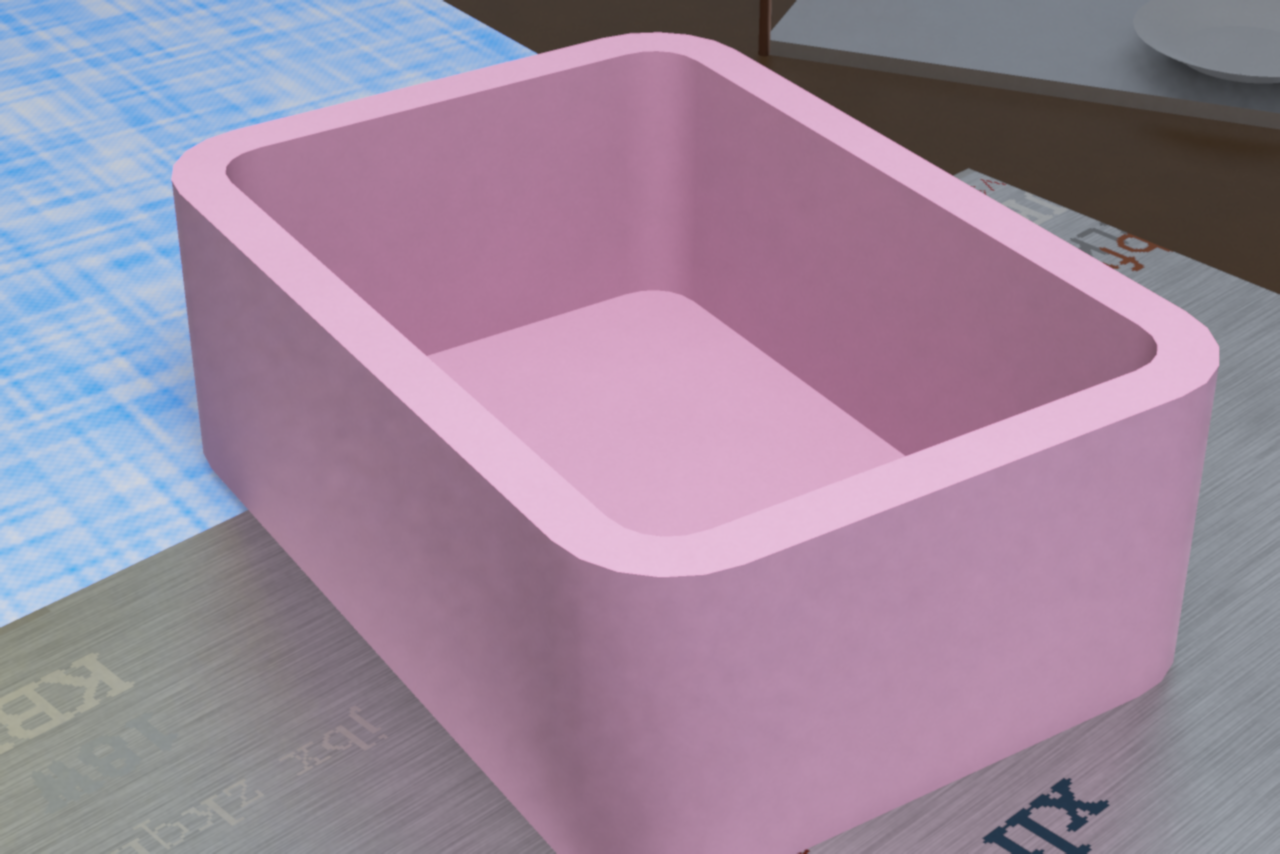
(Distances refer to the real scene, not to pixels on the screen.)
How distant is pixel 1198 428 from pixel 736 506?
79 millimetres

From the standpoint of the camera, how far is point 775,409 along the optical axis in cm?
37.9

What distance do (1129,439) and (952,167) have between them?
5.509ft

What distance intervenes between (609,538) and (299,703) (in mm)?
71

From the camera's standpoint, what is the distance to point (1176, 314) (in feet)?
1.029

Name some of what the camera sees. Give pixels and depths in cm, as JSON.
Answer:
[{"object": "tray", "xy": [683, 393], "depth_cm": 38.4}]

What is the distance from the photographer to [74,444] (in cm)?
38.0

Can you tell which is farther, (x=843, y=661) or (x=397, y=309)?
(x=397, y=309)

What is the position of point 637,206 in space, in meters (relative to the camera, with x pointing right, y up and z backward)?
(0.000, 0.038, -0.404)

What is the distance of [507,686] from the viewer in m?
0.293

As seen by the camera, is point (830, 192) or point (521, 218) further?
point (521, 218)

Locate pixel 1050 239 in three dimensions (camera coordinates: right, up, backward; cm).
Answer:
(5.8, 2.7, -33.2)

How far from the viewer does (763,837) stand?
0.950 ft

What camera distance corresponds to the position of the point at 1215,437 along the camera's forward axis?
0.378 meters

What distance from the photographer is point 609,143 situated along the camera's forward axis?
39.5cm

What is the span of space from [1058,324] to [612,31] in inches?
74.93

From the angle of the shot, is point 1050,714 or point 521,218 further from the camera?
point 521,218

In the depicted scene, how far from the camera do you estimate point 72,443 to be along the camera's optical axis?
0.380 metres
